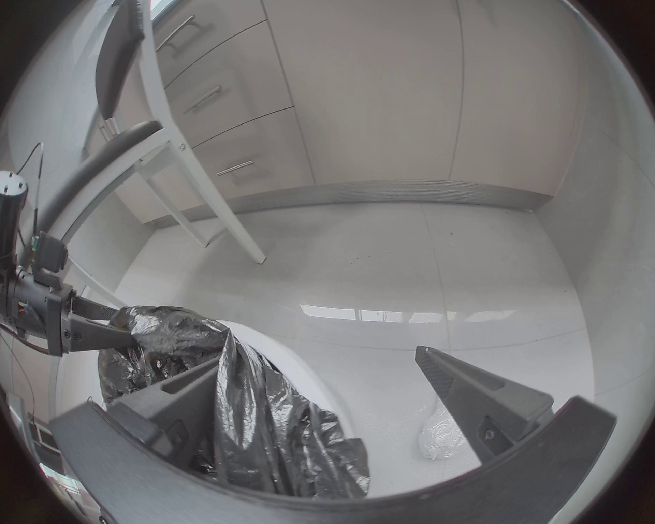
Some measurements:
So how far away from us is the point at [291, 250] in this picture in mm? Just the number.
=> 511
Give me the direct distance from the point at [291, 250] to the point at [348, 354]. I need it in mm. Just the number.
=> 325
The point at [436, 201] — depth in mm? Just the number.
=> 512
